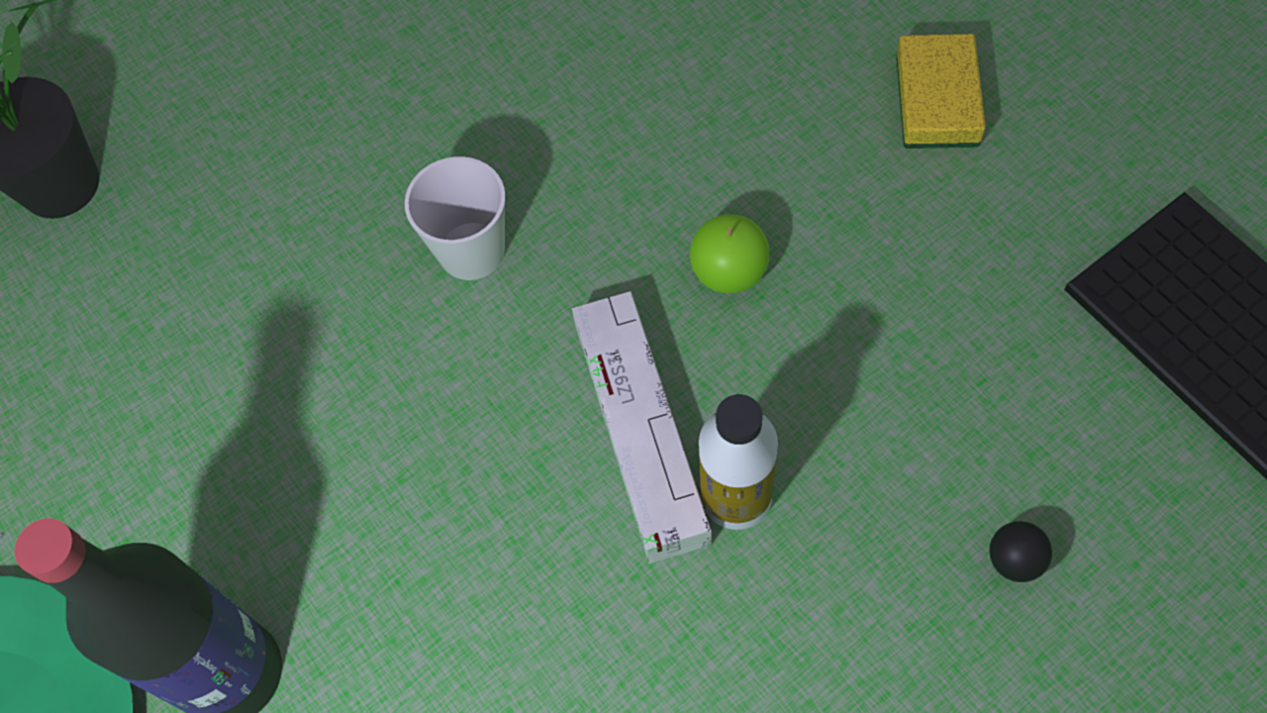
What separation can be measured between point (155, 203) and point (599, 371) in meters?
0.422

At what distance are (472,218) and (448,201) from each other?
3.0 centimetres

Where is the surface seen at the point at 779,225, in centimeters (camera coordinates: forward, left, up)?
(111.7, -11.8, 10.6)

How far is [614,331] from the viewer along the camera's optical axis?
1.045 m

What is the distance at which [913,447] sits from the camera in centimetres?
103.0

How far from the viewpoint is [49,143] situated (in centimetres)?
108.7

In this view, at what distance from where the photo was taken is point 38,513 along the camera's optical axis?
1.047 m

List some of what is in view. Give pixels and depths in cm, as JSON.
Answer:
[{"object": "ball", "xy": [1021, 552], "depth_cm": 94.9}, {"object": "box", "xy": [641, 428], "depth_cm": 101.0}]

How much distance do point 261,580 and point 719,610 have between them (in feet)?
1.104

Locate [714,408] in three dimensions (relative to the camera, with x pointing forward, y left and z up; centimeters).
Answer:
(105.2, -6.2, -4.0)

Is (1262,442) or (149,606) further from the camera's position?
(1262,442)

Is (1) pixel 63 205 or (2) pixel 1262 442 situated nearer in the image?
(2) pixel 1262 442

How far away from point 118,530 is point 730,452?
0.477m

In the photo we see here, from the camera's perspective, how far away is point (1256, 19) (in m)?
1.176

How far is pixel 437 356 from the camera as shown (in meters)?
1.084

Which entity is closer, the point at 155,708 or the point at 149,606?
the point at 149,606

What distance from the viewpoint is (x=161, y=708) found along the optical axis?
0.978 m

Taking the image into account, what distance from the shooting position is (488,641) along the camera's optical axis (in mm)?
986
